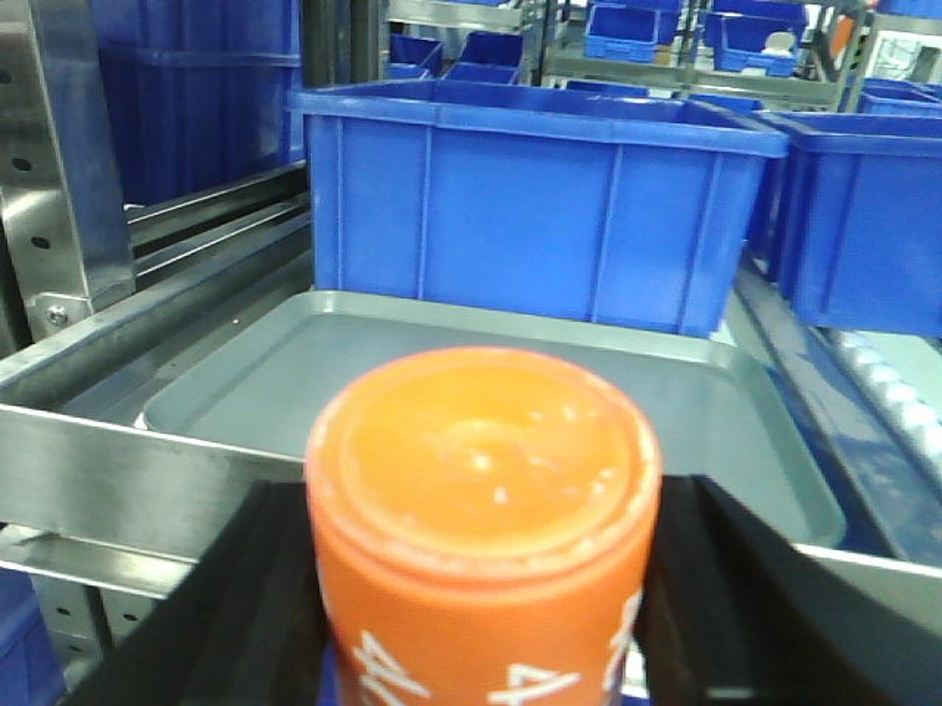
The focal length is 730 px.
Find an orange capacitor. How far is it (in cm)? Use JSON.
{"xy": [477, 440], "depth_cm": 9.6}
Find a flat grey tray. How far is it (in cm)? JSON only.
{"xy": [281, 377], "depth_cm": 46.3}
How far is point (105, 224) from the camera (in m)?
0.484
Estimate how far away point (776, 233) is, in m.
0.723
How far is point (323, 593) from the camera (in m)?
0.095
